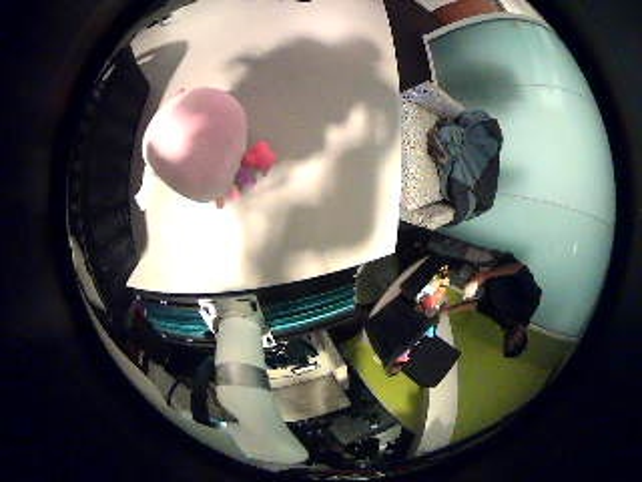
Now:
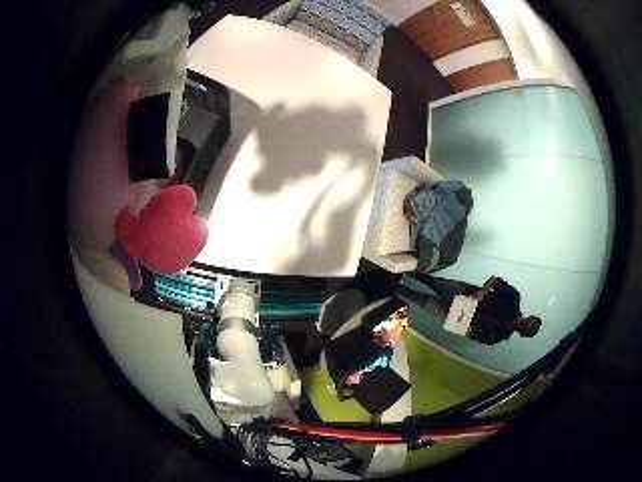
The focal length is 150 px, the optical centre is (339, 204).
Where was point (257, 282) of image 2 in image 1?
[252, 298]
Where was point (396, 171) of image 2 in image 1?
[411, 105]
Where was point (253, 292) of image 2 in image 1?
[251, 311]
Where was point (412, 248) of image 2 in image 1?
[444, 195]
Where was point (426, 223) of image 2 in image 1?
[456, 164]
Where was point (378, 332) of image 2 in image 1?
[420, 299]
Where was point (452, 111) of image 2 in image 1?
[451, 43]
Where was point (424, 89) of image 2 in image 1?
[414, 23]
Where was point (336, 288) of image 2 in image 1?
hidden
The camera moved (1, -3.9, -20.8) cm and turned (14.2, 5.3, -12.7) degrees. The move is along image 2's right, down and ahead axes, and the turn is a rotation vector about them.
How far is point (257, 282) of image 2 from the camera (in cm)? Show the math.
Same point in image 1: (252, 298)
Lens distortion: too large to triangulate
Depth by eye ≈ 38.6 cm
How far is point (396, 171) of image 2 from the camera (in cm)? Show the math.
Same point in image 1: (411, 105)
Lens distortion: too large to triangulate
Depth by eye ≈ 107.1 cm
